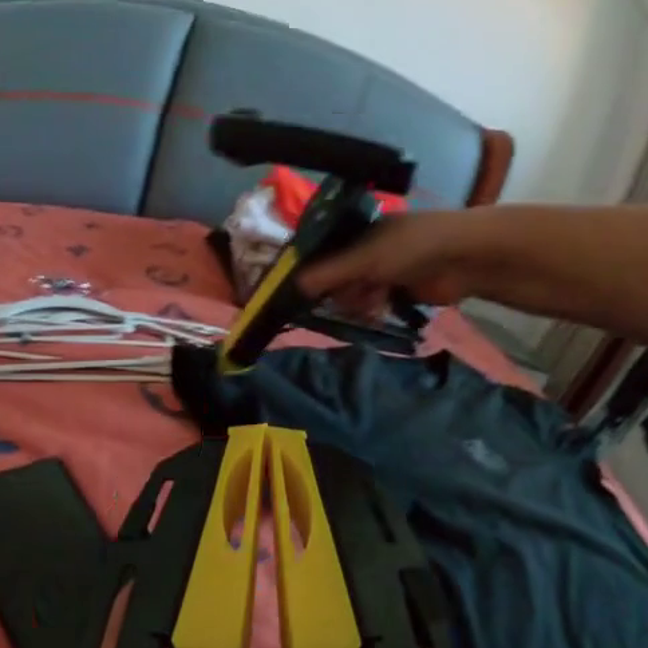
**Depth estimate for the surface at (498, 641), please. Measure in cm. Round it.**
About 31 cm.

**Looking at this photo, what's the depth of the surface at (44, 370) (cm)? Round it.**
About 43 cm.

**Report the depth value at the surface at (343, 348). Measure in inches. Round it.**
About 33 in.

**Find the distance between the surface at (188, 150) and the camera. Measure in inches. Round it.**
About 53 in.

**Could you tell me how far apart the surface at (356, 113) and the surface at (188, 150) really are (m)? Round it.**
About 0.70 m.

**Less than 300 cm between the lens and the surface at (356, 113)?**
Yep.

